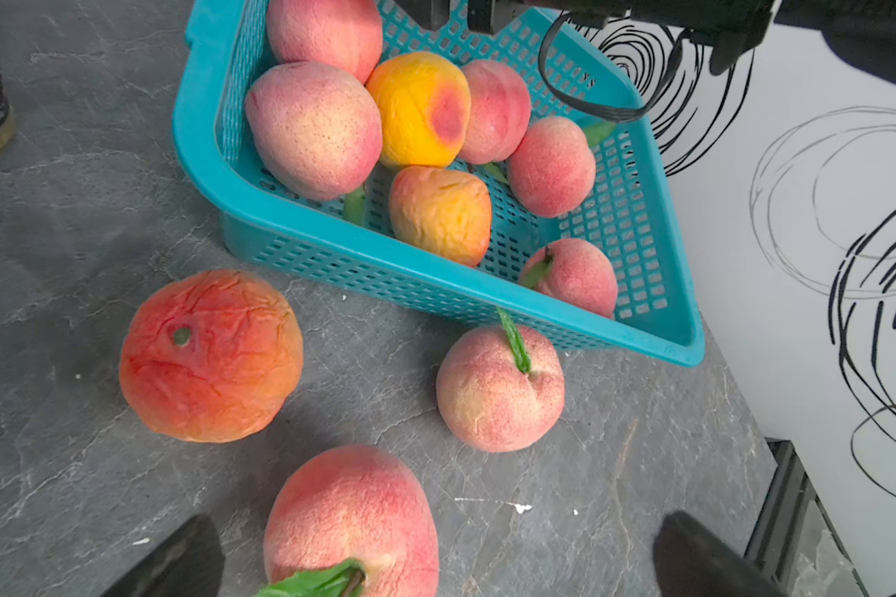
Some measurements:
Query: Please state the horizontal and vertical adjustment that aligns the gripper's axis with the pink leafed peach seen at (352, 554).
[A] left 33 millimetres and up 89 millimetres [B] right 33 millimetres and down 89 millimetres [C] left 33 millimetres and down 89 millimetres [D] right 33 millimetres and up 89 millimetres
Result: [C] left 33 millimetres and down 89 millimetres
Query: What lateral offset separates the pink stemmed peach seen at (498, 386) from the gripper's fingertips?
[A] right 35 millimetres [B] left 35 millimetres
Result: [A] right 35 millimetres
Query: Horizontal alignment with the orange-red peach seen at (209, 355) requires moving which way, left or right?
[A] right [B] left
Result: [B] left
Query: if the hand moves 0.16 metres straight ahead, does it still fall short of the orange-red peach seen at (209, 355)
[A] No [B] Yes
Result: [A] No
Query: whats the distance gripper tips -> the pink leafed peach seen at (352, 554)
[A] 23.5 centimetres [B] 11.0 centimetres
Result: [B] 11.0 centimetres
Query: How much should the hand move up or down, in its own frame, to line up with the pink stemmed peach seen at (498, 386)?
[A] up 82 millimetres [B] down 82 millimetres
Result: [B] down 82 millimetres
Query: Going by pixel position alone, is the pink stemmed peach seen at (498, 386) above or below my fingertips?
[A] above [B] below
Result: [A] above
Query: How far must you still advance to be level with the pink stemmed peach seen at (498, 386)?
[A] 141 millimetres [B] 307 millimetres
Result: [A] 141 millimetres
